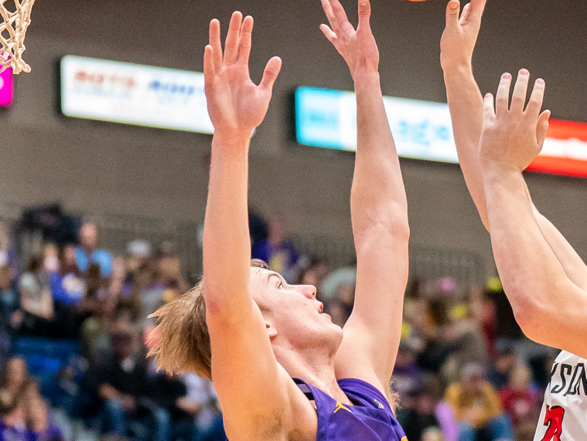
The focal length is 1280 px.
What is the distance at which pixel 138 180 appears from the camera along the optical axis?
1532 cm

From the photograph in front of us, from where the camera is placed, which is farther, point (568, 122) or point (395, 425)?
point (568, 122)

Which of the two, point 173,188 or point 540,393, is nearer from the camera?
point 540,393

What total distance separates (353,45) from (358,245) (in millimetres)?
675

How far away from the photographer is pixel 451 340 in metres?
12.9

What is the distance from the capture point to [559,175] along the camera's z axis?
17564 millimetres

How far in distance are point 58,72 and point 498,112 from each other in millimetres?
12048

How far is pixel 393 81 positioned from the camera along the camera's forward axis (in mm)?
16926

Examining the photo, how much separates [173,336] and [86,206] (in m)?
11.6

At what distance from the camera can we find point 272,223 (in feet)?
44.1

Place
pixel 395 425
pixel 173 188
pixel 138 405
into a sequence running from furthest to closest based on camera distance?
pixel 173 188
pixel 138 405
pixel 395 425

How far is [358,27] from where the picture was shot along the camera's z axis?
13.8 ft

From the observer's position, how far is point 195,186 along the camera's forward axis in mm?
15636

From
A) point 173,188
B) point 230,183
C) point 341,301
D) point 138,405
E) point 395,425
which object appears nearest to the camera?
point 230,183

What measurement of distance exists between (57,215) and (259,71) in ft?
12.2

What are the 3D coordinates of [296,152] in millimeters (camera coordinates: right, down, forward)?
(38, -849, 16114)

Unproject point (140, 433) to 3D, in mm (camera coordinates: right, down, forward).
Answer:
(-1241, 1725, 10504)

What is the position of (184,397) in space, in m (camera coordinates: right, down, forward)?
(-0.90, 1.46, 10.74)

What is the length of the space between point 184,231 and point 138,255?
2.47m

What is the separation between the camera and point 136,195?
15.3 m

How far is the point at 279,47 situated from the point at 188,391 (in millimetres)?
6710

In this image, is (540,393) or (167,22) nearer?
(540,393)

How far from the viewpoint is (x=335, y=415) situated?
3382 mm
